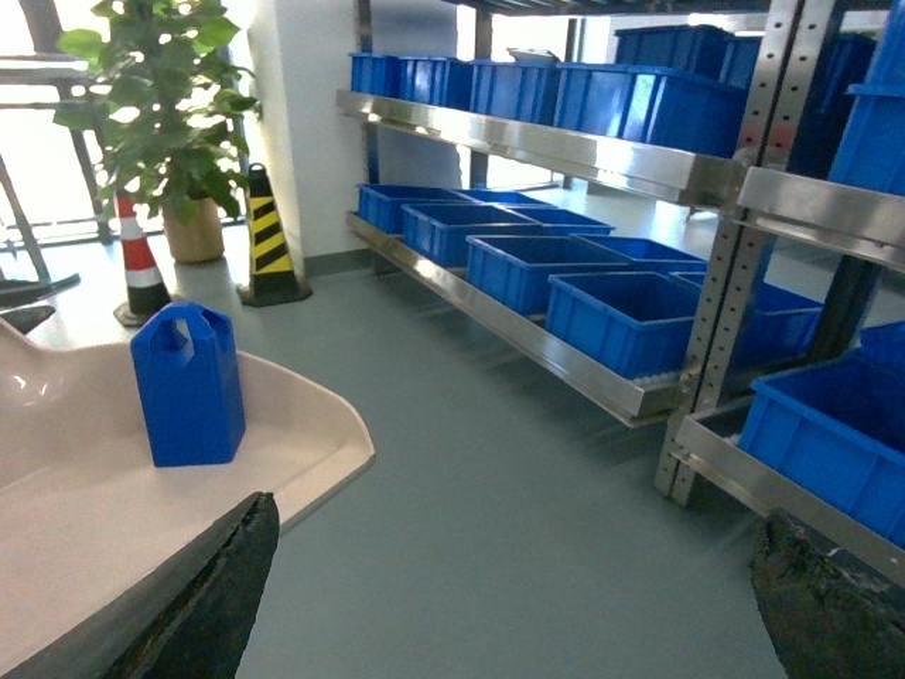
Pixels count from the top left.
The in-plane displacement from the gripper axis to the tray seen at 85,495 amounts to 22 cm to the left and 15 cm down.
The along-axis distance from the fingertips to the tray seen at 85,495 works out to 14 cm.
